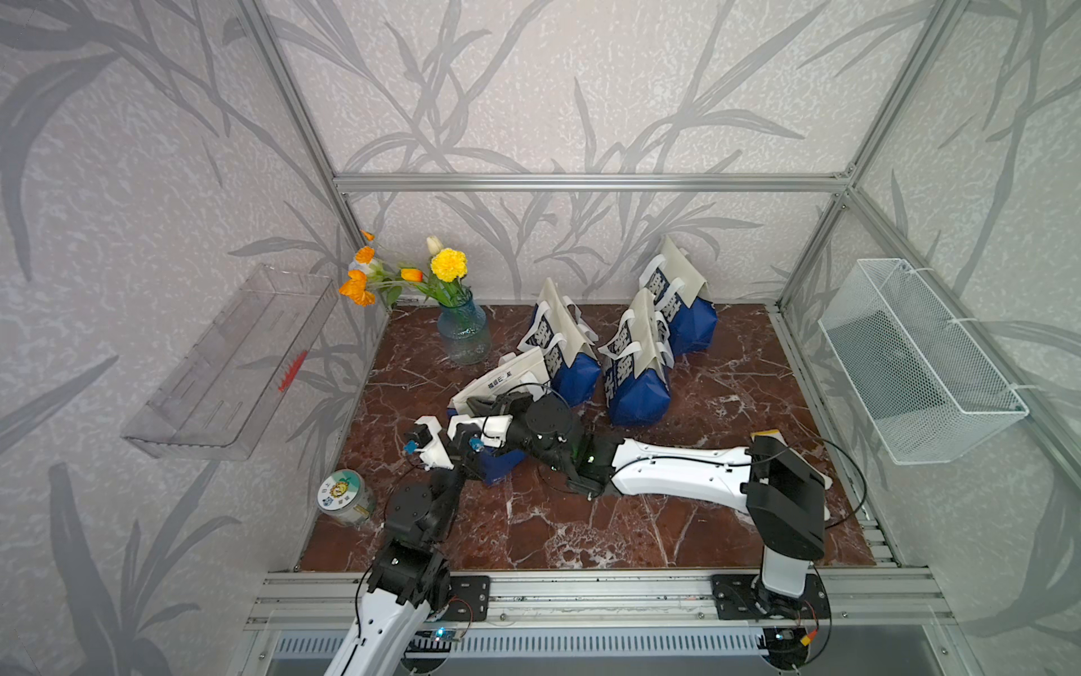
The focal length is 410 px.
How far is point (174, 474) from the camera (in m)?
0.608
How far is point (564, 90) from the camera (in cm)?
83.7
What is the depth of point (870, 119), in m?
0.871
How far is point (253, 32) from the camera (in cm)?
72.3
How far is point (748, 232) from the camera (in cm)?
109.7
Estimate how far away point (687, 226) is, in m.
1.084
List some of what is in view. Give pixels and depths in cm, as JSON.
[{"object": "white wire mesh basket", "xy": [943, 407], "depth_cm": 60.9}, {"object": "artificial flower bouquet", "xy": [367, 275], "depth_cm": 93.2}, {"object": "blue glass vase", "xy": [464, 334], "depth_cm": 101.0}]
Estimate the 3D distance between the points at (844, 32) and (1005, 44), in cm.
23.4
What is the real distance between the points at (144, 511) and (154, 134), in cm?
51.5
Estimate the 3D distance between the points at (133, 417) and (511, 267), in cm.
82.0
